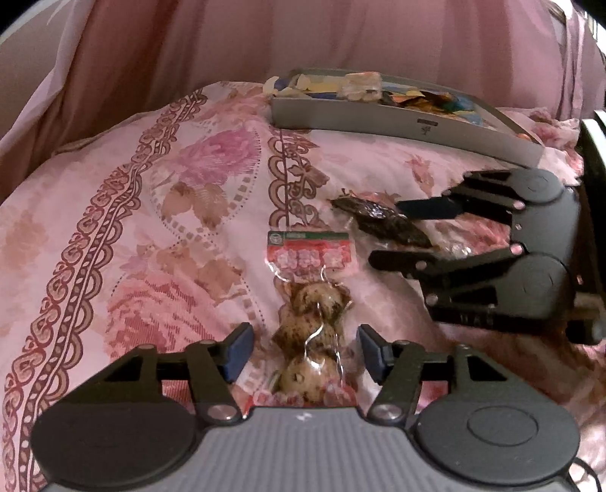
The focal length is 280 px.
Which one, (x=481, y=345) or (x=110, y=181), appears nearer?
(x=481, y=345)

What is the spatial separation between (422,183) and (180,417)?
0.805 feet

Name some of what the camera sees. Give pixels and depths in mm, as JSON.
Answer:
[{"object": "pink floral bedspread", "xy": [159, 211], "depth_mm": 201}, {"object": "dark packet", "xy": [383, 223], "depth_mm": 207}, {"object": "grey tray", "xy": [398, 121], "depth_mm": 256}]

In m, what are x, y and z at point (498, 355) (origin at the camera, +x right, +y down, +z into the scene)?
(0.133, 0.064, 0.151)

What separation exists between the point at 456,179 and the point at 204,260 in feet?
0.77

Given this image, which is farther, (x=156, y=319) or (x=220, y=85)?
(x=220, y=85)

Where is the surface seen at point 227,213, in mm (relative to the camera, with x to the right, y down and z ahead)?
(-56, -35, 195)

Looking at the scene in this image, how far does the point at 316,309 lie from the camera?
0.15m

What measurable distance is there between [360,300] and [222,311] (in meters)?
0.09

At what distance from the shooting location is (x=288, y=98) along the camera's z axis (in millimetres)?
256

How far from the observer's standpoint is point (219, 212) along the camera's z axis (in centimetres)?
19.6

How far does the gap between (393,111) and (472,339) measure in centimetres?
22.7

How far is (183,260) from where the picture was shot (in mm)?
175

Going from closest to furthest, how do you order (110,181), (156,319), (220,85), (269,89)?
(156,319), (110,181), (269,89), (220,85)

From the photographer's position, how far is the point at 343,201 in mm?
210

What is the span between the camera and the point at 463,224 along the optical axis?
22.5cm

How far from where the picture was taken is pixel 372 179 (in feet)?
0.73

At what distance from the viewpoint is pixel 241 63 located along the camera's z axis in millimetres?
412
